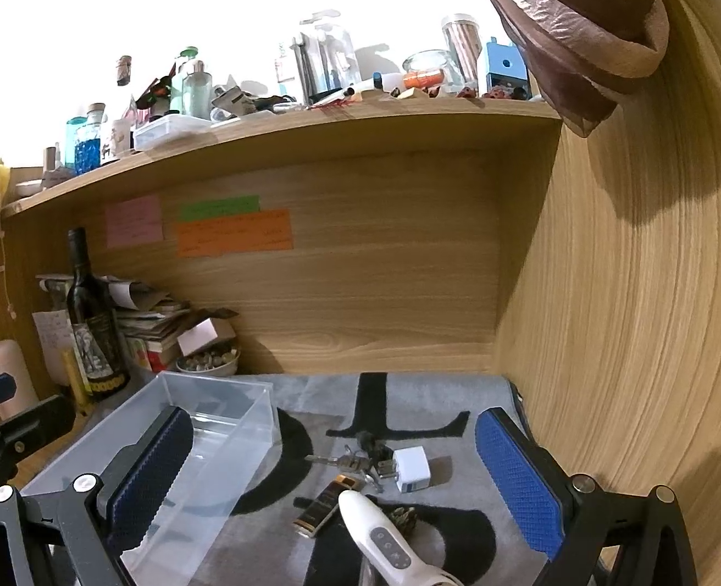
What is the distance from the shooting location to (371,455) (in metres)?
0.334

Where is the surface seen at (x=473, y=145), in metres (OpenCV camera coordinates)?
(0.151, -0.195, 0.400)

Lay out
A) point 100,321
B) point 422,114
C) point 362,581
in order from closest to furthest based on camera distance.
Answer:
point 362,581 < point 422,114 < point 100,321

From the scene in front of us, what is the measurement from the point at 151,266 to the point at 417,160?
0.493m

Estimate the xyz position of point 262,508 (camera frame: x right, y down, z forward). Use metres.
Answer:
(-0.090, 0.203, 0.265)

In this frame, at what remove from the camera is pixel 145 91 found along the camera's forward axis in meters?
0.402

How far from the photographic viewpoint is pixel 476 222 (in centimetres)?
48.3

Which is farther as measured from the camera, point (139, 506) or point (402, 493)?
point (402, 493)

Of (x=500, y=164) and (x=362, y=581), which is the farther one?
(x=500, y=164)

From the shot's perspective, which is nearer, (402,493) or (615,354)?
(615,354)

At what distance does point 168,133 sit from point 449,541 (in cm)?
43.5

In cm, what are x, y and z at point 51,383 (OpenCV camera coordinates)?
(-57.4, 15.8, 41.9)

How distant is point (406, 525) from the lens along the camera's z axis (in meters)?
0.224

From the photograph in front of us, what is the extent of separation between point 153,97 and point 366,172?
37.3 centimetres

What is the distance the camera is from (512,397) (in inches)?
15.27

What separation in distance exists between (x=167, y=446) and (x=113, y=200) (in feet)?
2.019

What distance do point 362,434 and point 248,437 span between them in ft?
0.417

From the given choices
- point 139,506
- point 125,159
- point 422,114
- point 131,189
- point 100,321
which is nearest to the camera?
point 139,506

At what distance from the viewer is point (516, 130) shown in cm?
29.7

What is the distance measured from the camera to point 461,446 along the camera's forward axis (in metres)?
0.345

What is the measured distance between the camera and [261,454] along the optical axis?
339 mm

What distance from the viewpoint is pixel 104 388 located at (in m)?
0.386

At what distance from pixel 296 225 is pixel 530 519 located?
0.491m
